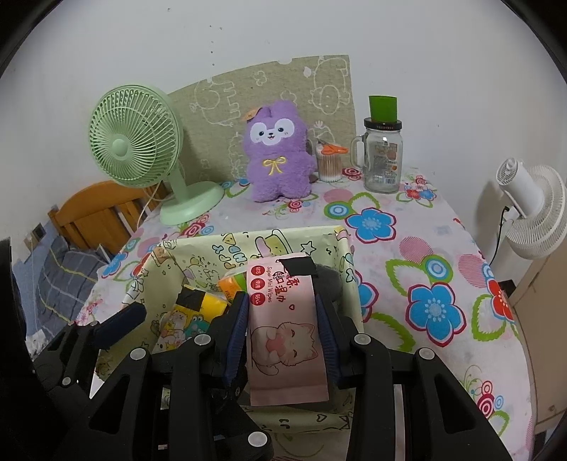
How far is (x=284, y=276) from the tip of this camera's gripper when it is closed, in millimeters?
17

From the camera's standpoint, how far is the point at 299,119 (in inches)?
15.95

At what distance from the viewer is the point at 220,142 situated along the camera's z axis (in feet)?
1.662

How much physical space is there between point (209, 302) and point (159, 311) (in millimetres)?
83

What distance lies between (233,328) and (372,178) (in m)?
0.387

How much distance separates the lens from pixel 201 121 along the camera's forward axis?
0.469m

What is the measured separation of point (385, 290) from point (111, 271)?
19.91 inches

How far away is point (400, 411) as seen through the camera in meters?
0.130

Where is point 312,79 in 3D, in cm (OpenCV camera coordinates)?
(6.7, -36.4, 38.4)

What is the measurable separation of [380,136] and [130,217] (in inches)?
32.11

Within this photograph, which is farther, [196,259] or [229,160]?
[229,160]

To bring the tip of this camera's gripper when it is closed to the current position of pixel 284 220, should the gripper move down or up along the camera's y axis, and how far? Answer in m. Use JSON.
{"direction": "up", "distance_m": 0.075}

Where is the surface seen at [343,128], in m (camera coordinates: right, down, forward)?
(0.146, -0.271, 0.451)

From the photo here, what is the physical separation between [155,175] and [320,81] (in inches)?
15.89

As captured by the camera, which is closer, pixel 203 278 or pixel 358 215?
pixel 203 278

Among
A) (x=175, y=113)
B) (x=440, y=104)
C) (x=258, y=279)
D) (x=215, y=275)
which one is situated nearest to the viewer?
(x=258, y=279)

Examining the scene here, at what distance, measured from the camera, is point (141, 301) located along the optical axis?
0.572 feet

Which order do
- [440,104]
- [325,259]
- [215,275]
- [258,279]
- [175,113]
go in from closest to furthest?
[258,279]
[325,259]
[215,275]
[175,113]
[440,104]

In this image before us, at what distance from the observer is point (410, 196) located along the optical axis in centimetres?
37.1

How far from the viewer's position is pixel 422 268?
9.65 inches

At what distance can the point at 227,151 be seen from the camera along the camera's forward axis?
52.4cm

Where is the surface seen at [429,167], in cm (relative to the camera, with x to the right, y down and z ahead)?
(40.1, -20.5, 46.7)

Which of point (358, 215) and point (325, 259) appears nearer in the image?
point (325, 259)

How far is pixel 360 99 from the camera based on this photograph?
1.306 ft

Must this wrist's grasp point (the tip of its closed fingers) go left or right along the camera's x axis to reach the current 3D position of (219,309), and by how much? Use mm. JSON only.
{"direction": "left", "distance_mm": 48}

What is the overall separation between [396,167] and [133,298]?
44.0 cm

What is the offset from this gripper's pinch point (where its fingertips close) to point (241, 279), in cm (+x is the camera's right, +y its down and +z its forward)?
(-3.6, -0.4, 5.8)
